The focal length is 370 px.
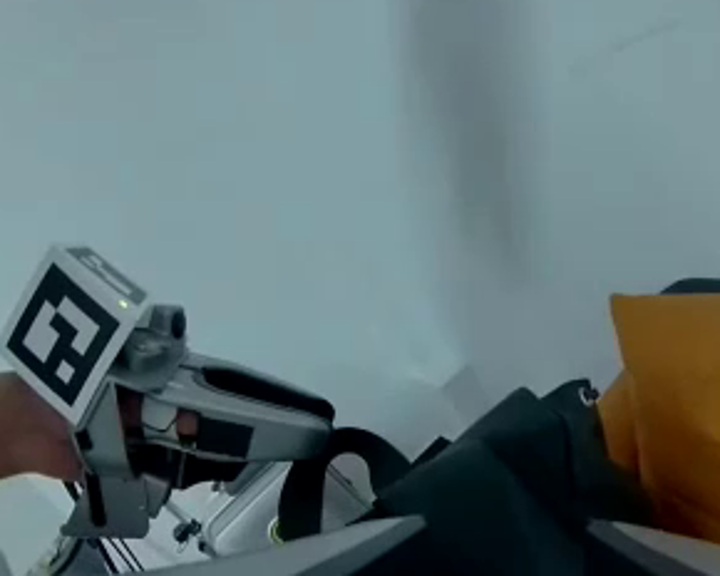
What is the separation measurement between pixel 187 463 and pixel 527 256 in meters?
0.54

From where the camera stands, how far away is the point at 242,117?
1.04 metres

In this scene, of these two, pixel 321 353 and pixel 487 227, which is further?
pixel 321 353

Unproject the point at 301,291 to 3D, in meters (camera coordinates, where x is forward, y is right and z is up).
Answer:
(1.086, -0.159, -0.009)

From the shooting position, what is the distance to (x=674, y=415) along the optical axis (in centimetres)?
23.1

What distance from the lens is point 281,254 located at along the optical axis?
1.07m

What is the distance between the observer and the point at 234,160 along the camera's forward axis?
1.04m

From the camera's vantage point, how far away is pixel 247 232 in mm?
1052

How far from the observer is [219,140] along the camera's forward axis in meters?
1.03

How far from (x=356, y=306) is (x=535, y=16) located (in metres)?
0.86

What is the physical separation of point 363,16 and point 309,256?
0.62m

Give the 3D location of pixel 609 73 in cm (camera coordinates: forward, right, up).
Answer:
(32.7, 24.5, 25.0)

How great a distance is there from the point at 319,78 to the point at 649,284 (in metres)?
0.78

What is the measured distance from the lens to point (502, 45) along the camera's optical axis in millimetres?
429

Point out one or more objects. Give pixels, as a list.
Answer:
- backpack (492, 497)

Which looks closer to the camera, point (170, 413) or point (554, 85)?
point (170, 413)

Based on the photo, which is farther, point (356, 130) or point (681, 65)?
point (356, 130)

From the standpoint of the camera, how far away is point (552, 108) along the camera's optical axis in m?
0.41
